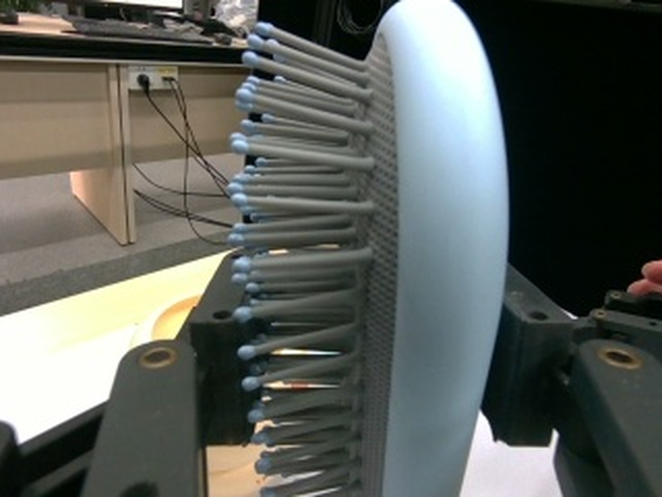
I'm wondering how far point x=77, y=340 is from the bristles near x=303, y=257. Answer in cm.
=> 39.6 centimetres
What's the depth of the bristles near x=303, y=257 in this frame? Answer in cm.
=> 7.9 centimetres
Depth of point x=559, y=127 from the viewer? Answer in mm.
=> 1058 millimetres
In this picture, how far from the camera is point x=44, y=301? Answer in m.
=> 1.390 metres
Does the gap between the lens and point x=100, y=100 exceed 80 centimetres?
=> yes
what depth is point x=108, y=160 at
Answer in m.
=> 1.594 metres
